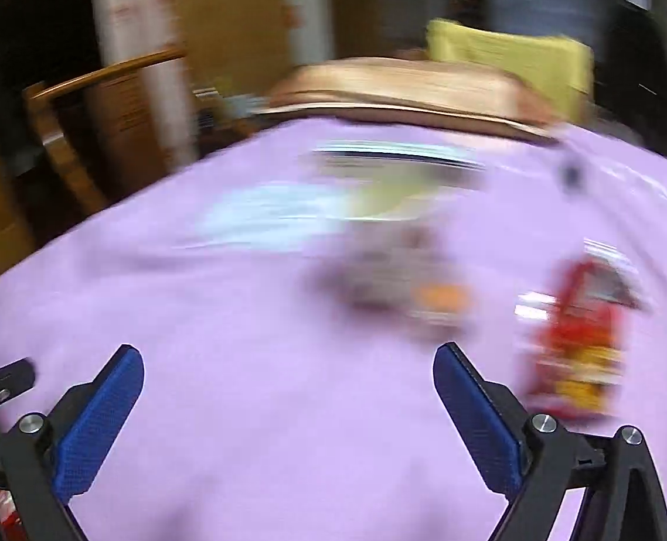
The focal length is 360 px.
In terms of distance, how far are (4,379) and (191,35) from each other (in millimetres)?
2103

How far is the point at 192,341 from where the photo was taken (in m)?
0.256

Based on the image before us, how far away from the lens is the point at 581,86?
0.915 metres

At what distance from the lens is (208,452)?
0.606 feet

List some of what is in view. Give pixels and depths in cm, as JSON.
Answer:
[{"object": "yellow cloth", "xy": [505, 58], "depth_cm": 100.7}, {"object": "smeared brownish wrapper", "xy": [394, 274], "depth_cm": 25.1}, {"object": "red wrapper", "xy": [575, 333], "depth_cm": 17.8}, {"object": "table", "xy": [259, 403], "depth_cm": 21.5}, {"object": "wooden chair", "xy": [60, 149], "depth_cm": 66.2}]

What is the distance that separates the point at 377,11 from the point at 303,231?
7.393ft

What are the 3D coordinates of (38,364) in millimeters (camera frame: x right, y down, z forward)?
(-236, 83, 213)

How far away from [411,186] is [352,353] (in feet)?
0.395

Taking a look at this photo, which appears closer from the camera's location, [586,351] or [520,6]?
[586,351]

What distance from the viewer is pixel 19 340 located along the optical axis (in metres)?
0.229

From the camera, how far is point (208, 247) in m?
0.349

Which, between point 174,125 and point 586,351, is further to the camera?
point 174,125

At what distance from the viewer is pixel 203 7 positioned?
1.560m

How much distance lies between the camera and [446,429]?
0.195 metres

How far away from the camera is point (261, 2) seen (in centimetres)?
188.4

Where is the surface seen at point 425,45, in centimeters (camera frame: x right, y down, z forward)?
(85.4, -191.3, 261.4)

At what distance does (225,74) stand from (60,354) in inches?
85.14

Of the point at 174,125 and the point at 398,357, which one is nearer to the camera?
the point at 398,357
